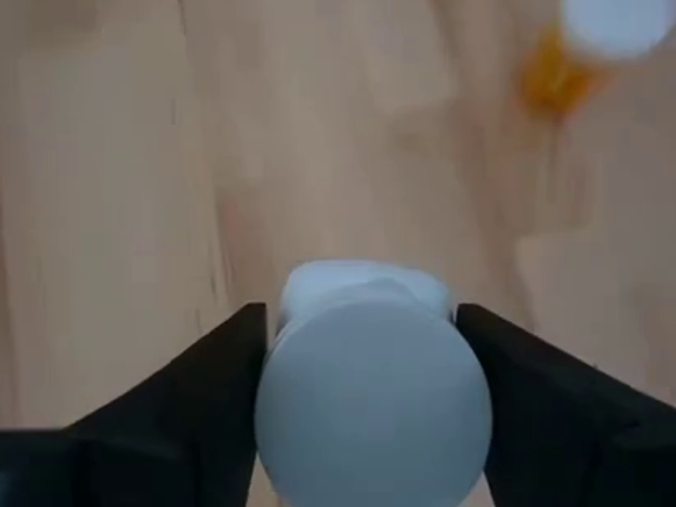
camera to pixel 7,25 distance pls Approx. 28.7 centimeters.
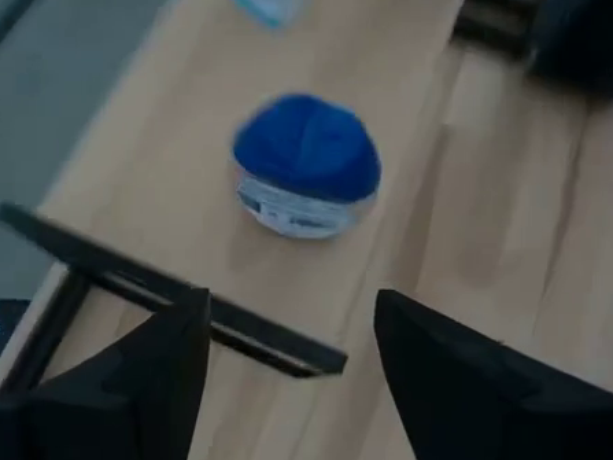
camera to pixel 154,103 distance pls Approx. 28.5 centimeters.
